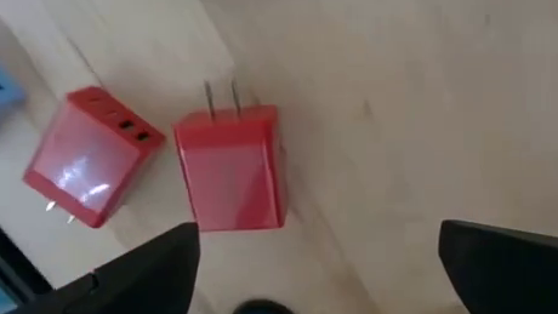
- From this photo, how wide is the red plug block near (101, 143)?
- Maybe 45 mm.
